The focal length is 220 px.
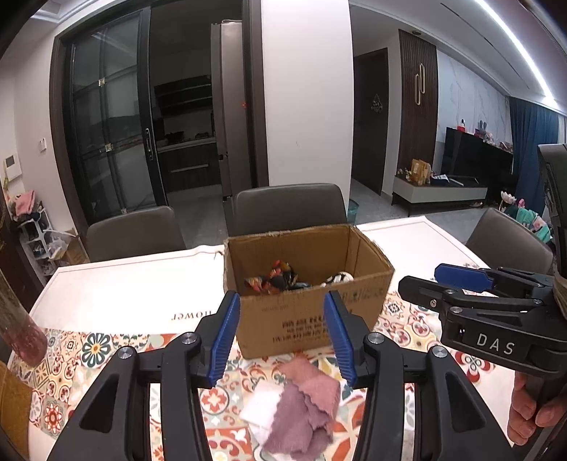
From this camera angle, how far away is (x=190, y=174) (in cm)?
307.6

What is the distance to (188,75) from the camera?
8.032 feet

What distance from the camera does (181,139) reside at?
3.04 metres

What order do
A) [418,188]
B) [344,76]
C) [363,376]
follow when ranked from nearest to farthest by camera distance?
[363,376] < [344,76] < [418,188]

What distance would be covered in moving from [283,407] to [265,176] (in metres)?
1.31

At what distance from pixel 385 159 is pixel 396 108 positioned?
720 millimetres

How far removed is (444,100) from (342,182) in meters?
2.29

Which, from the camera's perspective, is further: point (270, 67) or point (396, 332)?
point (270, 67)

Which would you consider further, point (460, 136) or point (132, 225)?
point (460, 136)

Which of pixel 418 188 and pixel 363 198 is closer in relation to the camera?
pixel 418 188

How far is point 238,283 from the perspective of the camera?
0.41 metres

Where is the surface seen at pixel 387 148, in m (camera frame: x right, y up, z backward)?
(1.355, 1.089, -2.560)

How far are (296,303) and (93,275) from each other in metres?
0.65

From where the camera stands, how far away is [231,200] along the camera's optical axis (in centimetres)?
169.1

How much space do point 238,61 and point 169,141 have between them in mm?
2358

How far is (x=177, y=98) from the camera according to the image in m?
2.66

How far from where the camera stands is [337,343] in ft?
0.28

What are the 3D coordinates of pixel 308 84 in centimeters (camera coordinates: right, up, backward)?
(15.7, 90.1, -115.5)

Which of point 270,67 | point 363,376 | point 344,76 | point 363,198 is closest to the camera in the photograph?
point 363,376

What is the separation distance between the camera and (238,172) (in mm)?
1553

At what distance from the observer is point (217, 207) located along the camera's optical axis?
8.759ft

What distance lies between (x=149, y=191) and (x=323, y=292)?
152.7 cm

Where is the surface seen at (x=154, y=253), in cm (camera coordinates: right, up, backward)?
(-40.7, -6.9, -62.0)
